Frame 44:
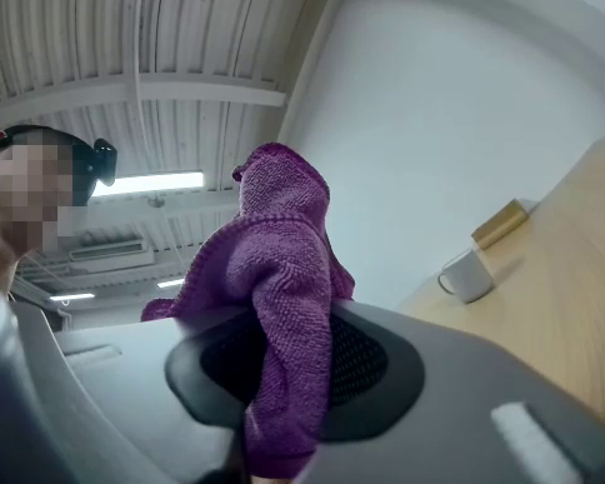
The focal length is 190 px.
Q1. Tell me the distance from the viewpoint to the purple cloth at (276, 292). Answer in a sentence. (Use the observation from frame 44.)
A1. The camera is 0.079 metres from the purple cloth at (276, 292).

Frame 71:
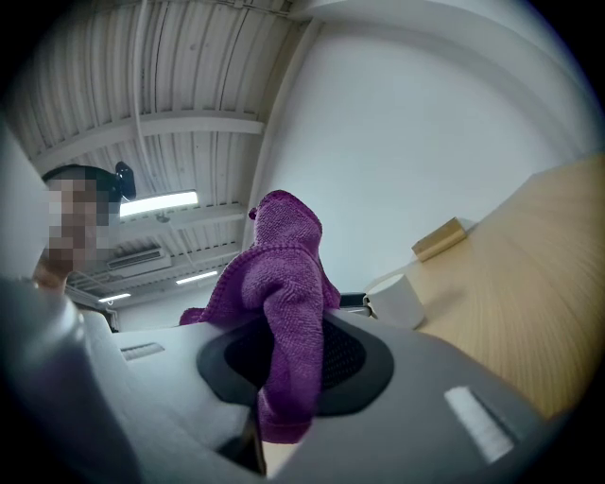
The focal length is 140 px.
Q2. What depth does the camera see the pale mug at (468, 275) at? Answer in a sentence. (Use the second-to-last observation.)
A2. The camera is 0.312 metres from the pale mug at (468, 275).

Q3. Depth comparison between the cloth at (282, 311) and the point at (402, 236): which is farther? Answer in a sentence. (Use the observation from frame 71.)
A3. The point at (402, 236) is further.

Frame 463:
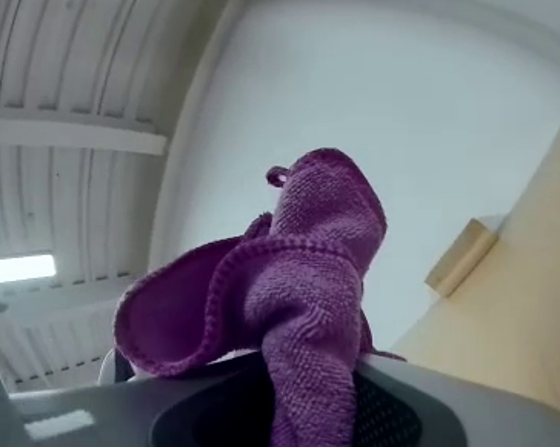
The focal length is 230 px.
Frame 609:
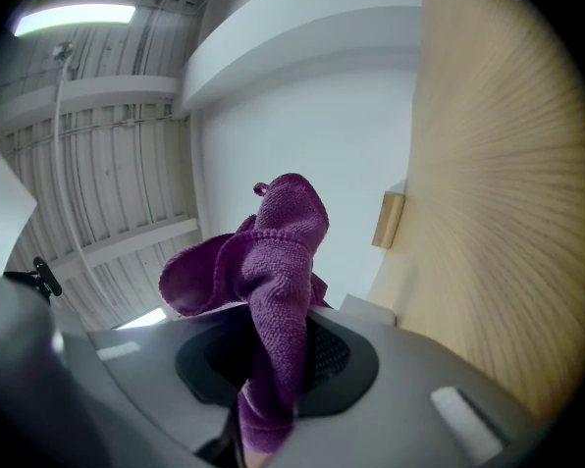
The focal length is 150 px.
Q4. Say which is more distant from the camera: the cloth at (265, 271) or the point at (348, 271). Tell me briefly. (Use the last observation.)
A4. the point at (348, 271)

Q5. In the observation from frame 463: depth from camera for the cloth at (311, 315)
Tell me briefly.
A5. Estimated at 0.072 metres.

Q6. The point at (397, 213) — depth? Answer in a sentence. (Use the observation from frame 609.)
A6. It's about 0.483 metres away.

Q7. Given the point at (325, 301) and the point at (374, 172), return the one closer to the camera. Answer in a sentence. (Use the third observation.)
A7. That's the point at (325, 301).

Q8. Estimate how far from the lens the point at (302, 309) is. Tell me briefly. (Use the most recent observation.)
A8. Around 0.078 metres.

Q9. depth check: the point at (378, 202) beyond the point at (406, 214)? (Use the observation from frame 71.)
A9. Yes

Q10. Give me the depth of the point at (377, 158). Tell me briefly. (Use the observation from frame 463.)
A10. Close to 0.719 metres.

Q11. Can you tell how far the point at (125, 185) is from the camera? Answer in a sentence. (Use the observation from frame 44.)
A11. It's 1.229 metres away.

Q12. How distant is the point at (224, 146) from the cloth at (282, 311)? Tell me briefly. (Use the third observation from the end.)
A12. 2.048 metres

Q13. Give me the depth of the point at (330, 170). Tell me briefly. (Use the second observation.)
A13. Close to 0.910 metres.

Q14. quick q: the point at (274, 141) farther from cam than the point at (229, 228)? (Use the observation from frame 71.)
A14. No

